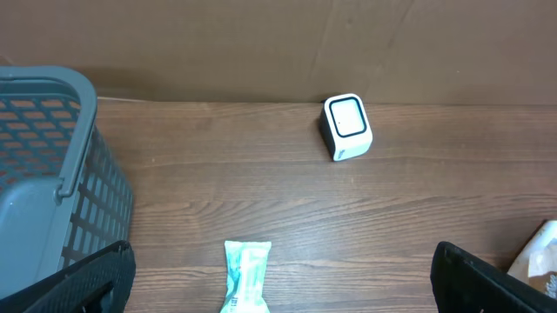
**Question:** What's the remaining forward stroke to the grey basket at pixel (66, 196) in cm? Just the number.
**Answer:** 17.4

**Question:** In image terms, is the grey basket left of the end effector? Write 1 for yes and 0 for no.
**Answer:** 1

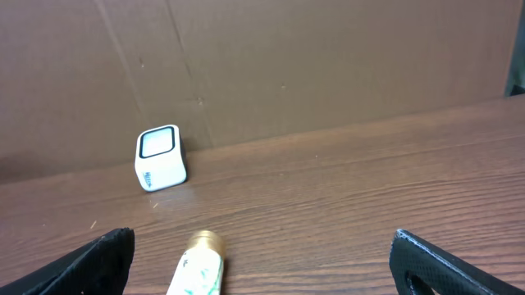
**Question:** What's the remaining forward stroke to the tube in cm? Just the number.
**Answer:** 11.4

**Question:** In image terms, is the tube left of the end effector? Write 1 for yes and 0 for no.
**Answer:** 1

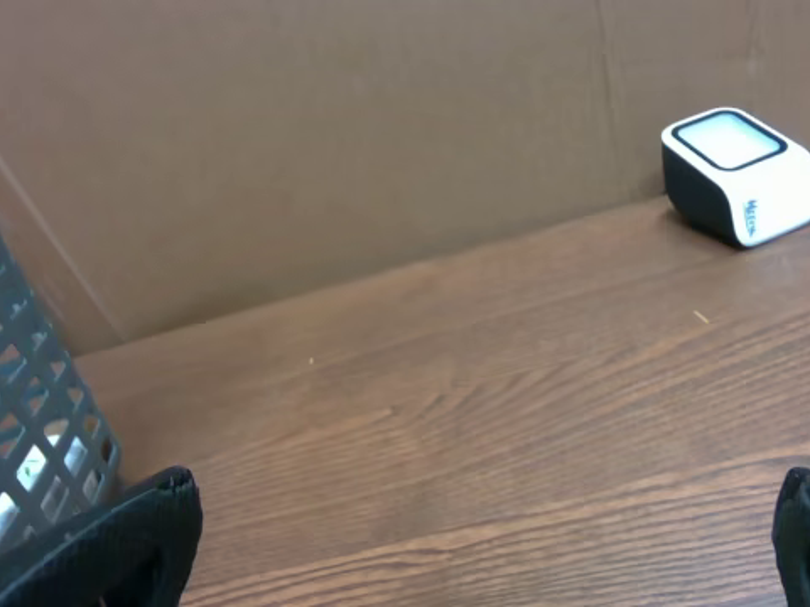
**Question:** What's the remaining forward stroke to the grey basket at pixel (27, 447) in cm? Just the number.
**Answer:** 15.6

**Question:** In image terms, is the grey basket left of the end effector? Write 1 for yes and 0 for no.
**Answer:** 1

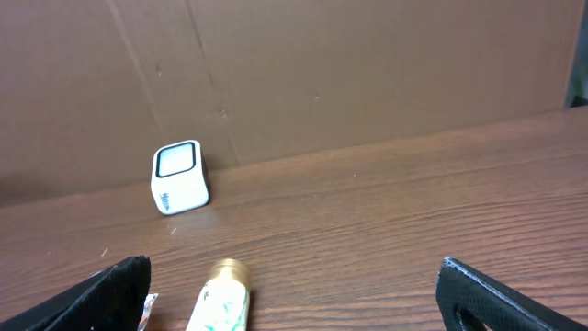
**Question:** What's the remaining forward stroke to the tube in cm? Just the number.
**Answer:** 11.7

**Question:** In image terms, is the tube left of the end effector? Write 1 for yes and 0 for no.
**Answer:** 1

